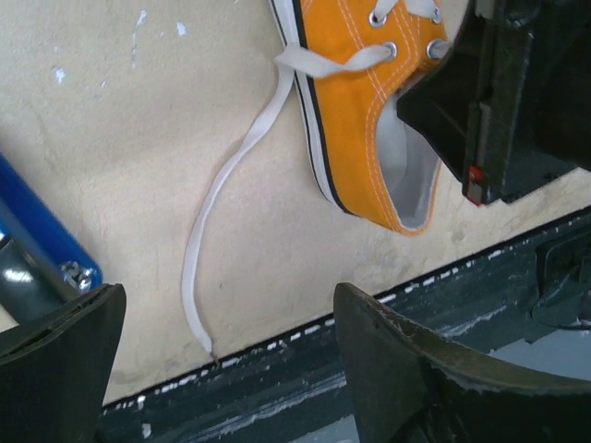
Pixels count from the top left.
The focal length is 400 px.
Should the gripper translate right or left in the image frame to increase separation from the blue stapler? Right
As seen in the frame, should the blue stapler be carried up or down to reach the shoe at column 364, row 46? Up
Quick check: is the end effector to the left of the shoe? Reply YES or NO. YES
